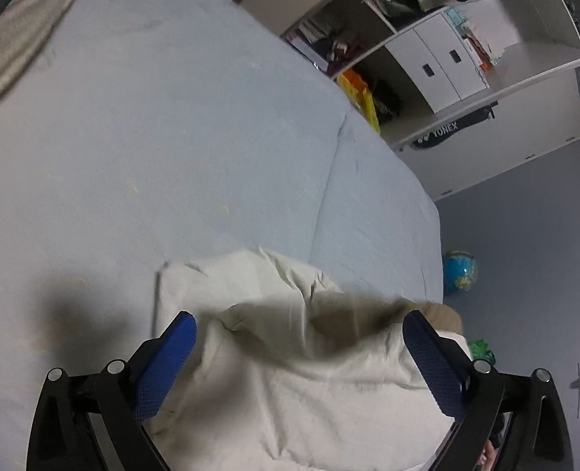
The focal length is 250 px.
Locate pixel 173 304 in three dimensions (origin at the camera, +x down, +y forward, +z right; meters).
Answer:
(0.060, 0.205, -0.105)

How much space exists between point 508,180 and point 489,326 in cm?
127.0

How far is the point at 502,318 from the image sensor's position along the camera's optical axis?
1180 millimetres

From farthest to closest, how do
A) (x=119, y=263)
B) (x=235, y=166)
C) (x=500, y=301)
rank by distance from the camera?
1. (x=500, y=301)
2. (x=235, y=166)
3. (x=119, y=263)

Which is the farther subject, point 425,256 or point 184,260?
point 425,256

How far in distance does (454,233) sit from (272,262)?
2.085m

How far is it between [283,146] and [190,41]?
0.966 feet

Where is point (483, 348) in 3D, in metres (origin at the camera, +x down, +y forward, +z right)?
(0.667, 1.070, 1.153)

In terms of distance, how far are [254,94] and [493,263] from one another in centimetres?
190.9

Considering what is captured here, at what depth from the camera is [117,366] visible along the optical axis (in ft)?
0.207

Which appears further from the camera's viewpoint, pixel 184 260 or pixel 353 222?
pixel 353 222

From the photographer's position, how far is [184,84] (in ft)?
1.042

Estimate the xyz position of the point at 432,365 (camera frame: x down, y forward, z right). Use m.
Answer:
(0.049, 0.075, 0.054)

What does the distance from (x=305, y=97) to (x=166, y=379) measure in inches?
23.71

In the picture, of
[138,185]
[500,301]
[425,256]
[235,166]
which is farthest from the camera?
[500,301]

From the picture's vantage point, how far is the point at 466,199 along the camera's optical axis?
186.5cm

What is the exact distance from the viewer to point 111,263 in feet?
0.630

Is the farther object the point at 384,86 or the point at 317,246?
the point at 384,86

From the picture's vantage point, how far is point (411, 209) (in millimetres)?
738

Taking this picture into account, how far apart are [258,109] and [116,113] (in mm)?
247

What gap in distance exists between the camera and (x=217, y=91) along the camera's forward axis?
0.358m

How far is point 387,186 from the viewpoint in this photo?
66.5 cm

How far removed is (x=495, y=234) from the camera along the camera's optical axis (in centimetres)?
150.2
